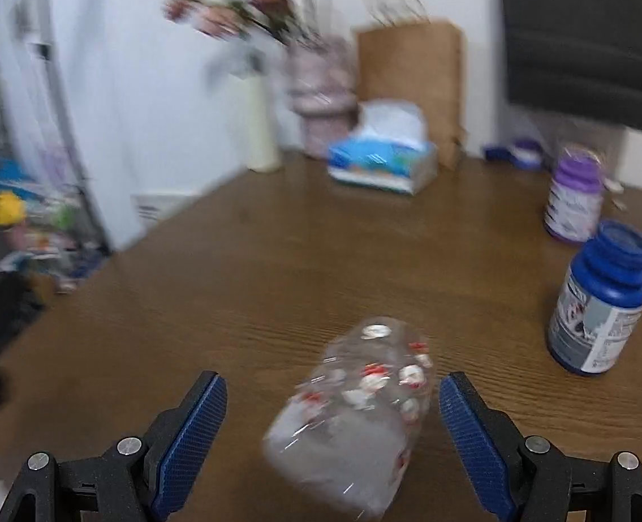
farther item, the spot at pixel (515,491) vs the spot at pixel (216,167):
The spot at pixel (216,167)
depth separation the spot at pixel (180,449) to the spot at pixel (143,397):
156 mm
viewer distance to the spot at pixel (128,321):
307 mm
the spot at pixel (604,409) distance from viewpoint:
160 mm
